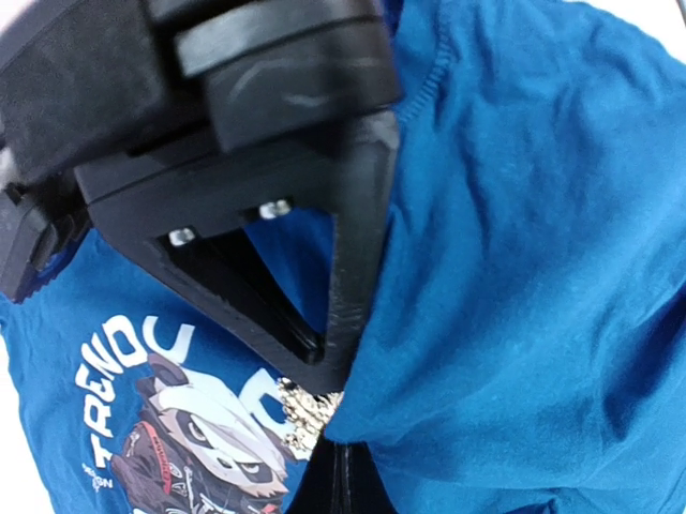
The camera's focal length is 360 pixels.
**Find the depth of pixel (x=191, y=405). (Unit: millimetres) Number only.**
151

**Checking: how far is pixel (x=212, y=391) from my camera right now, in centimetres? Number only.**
15

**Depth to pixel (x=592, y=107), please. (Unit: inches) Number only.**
4

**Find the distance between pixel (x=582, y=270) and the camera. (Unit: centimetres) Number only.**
10

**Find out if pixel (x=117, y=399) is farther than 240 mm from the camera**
No

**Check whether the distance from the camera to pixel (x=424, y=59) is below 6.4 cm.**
No

